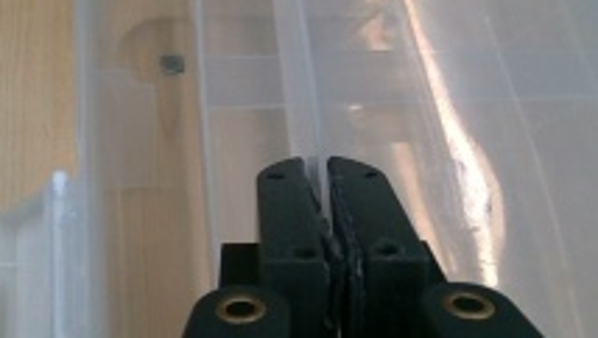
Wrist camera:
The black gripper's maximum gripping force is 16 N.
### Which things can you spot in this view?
I can spot a black two-fingered gripper, clear plastic with dividing ridges, a tiny dark square piece and a light wooden surface.

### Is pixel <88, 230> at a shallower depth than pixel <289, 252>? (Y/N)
N

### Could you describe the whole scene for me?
A black two-fingered gripper reaches in from the bottom of the view over see-through plastic with raised ridges. A small dark square piece sits toward the upper left, and light wood shows along the left side. Bright reflections streak across the plastic on the right.

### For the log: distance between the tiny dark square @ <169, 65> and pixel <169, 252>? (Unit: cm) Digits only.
9.6

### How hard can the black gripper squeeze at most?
16 N

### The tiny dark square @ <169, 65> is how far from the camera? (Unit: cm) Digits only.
30.1

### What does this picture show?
It shows a black gripper with its two fingers close together over clear plastic that looks like a storage box, with a small dark piece nearby.

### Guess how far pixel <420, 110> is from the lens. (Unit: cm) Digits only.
24.4

